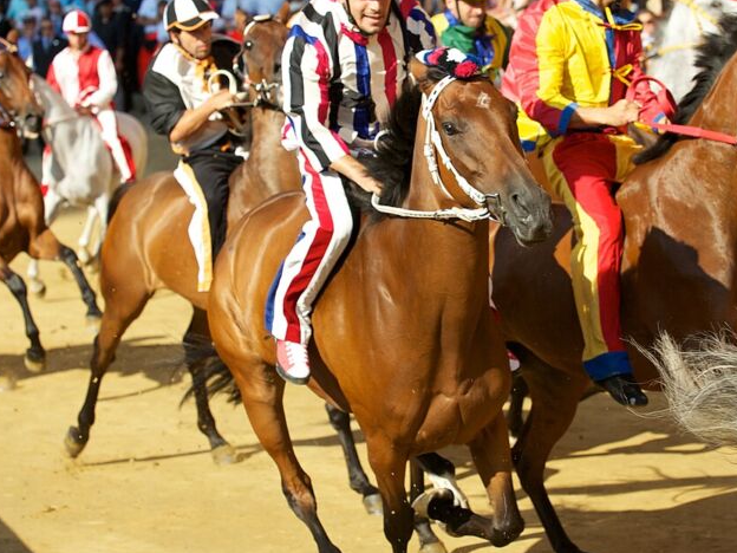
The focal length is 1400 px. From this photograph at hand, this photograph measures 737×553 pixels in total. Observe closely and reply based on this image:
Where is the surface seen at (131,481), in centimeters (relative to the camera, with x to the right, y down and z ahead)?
(-137, 118, 815)

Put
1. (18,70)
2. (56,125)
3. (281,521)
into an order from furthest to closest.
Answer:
1. (56,125)
2. (18,70)
3. (281,521)

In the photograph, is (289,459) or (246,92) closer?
(289,459)

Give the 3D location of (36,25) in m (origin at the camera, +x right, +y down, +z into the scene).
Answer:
(-5.74, -4.34, 24.29)

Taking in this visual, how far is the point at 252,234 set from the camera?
6.39 meters

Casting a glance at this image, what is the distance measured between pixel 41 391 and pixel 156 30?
603 inches

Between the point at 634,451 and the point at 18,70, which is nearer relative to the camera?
the point at 634,451

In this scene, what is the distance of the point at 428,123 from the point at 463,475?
3.35 meters

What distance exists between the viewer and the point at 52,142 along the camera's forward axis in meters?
14.0

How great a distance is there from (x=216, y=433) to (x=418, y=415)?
11.6ft

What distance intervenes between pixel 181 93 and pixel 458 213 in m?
4.10

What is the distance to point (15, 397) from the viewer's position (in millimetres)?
10312

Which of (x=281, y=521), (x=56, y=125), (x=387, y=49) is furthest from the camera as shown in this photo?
(x=56, y=125)

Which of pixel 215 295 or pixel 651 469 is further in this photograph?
pixel 651 469

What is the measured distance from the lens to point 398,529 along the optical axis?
5.50 meters

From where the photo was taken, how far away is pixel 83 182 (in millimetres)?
14278

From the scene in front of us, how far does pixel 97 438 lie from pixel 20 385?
1764mm

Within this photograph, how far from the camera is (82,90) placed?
14.8m

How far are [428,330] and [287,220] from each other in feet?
4.15

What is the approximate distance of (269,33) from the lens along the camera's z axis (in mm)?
8326

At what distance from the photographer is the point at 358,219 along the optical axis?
224 inches

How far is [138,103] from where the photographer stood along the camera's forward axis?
25.8m

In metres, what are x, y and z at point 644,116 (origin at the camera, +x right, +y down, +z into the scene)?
(1.34, -0.78, 6.76)
